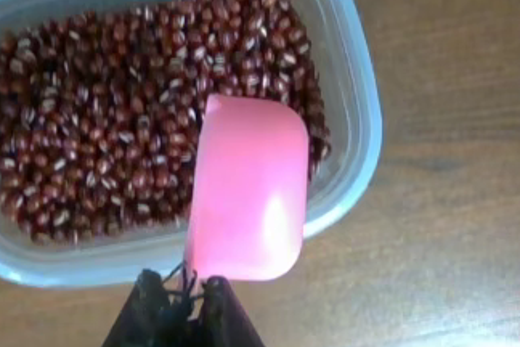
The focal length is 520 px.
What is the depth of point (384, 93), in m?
0.257
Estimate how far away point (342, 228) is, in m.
0.251
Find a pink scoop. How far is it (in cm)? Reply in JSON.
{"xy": [246, 236], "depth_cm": 10.0}
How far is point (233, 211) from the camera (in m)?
0.102
